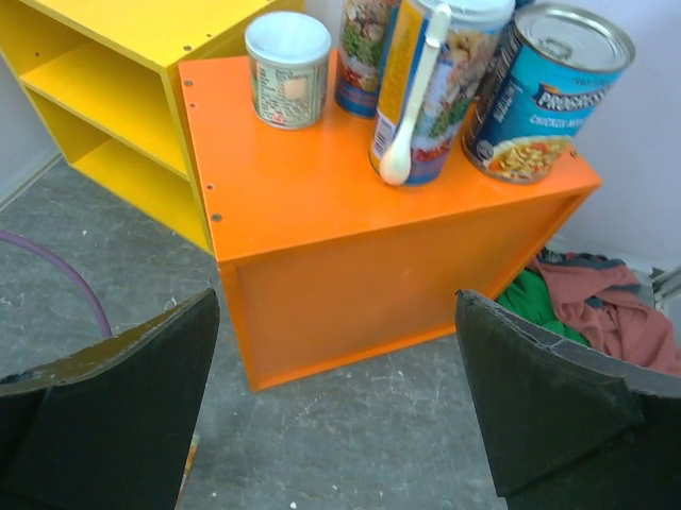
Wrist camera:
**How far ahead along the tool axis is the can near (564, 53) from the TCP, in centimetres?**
20.5 centimetres

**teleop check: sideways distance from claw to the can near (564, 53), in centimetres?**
Right by 15.7 centimetres

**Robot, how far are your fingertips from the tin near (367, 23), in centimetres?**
25.6 centimetres

